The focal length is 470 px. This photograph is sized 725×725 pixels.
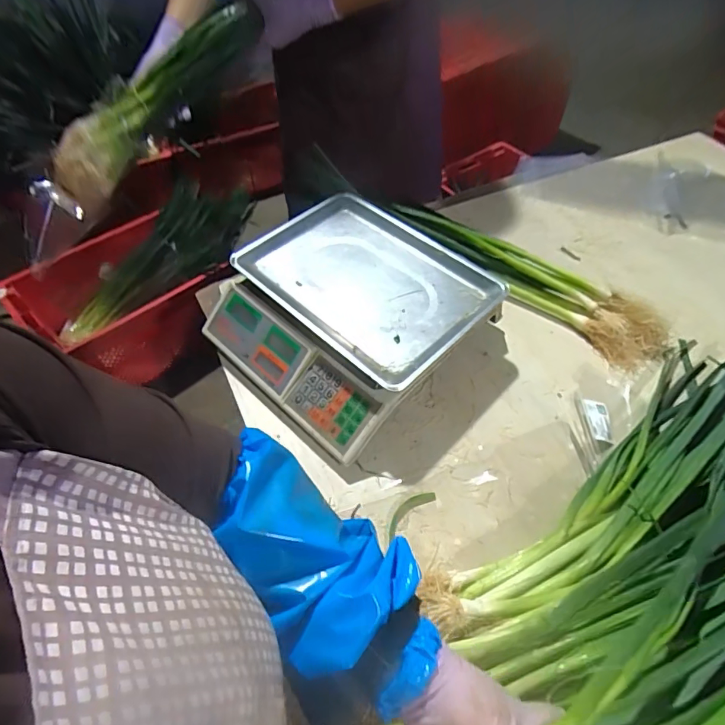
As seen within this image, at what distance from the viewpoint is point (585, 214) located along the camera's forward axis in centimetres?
92.5

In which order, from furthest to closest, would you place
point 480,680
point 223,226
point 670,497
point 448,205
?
point 223,226
point 448,205
point 670,497
point 480,680

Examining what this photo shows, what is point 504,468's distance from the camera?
0.604 meters

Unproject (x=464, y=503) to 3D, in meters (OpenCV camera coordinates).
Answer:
(0.125, 0.174, 0.582)

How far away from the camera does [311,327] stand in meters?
0.628

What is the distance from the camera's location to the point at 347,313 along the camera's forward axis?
2.125ft

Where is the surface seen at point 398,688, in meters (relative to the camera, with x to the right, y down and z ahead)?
(0.024, 0.217, 0.314)

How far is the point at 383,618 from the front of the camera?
323 millimetres

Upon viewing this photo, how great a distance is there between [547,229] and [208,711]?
888mm

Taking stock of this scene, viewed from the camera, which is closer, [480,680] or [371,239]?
[480,680]

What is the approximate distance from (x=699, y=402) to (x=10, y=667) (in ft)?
2.387

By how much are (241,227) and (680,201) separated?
45.33 inches

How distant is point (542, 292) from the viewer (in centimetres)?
76.1

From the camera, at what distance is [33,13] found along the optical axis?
1539mm

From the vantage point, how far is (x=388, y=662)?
1.052 ft

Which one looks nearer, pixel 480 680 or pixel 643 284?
pixel 480 680

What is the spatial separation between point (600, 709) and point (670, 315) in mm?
602

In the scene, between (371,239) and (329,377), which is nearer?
(329,377)

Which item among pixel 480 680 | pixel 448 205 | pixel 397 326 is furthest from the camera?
pixel 448 205

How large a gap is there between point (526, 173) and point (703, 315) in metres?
0.458

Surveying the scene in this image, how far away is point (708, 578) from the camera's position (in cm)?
45.3

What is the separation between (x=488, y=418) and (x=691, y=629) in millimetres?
303

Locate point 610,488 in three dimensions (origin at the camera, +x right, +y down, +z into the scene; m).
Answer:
(0.285, 0.145, 0.543)
